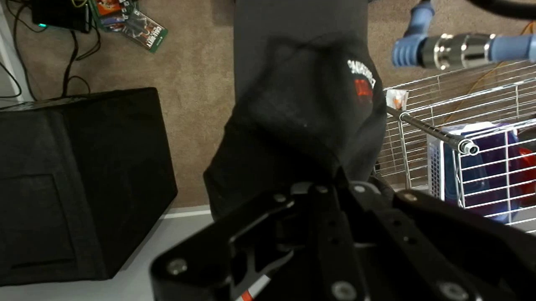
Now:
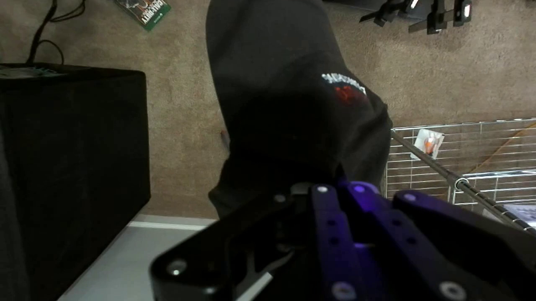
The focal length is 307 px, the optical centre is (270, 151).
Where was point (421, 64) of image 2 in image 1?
[382, 37]
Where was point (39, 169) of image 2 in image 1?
[95, 165]
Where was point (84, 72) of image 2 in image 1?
[111, 93]
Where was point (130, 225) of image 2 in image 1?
[164, 217]
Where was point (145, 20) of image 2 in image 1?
[149, 44]
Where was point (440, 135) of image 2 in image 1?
[405, 92]
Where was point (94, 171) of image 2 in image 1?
[132, 168]
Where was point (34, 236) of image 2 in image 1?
[100, 215]
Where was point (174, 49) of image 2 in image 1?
[176, 64]
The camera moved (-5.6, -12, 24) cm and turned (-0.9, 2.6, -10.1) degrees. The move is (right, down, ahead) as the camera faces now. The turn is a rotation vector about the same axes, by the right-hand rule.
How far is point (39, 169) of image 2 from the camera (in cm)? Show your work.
In image 1: (95, 165)
Lens distortion: small
Without the rotation = (95, 165) rotated by (0.9, -2.6, 10.1) degrees = (77, 128)
Parallax in y = 128 - 169 = -41 px
Pixels from centre = 128 - 151 = -23 px
Depth = (focal length * move down - pixels from centre * move ahead) / parallax = (307 * (-12) - (-23) * 24) / (-41) = (-3684 - (-552)) / (-41) = -3132 / (-41) = 76.4 cm
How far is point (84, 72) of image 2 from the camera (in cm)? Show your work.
In image 1: (111, 93)
Lens distortion: small
Without the rotation = (111, 93) rotated by (0.9, -2.6, 10.1) degrees = (106, 58)
Parallax in x = 106 - 84 = 22 px
Pixels from centre = 106 - 270 = -164 px
Depth = (focal length * move right - pixels from centre * move ahead) / parallax = (307 * (-5.6) - (-164) * 24) / 22 = (-1719.2 - (-3936)) / 22 = 2216.8 / 22 = 100.8 cm
